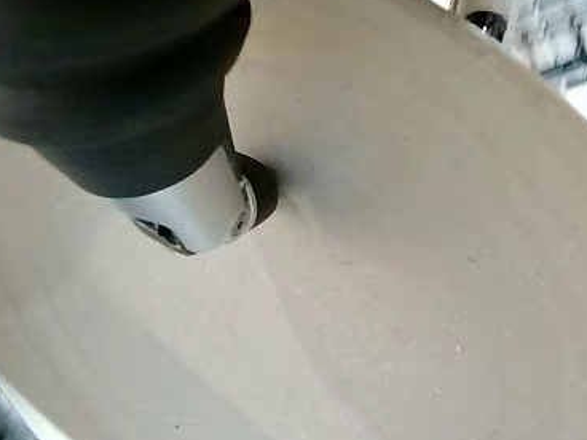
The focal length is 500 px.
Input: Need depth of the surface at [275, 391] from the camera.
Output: 17.2 centimeters
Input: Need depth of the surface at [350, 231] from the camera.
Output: 12.9 centimeters
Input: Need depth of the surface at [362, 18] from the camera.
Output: 7.7 centimeters
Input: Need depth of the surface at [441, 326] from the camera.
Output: 12.8 centimeters
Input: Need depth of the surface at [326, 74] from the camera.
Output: 9.4 centimeters
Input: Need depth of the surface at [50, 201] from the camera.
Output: 16.5 centimeters
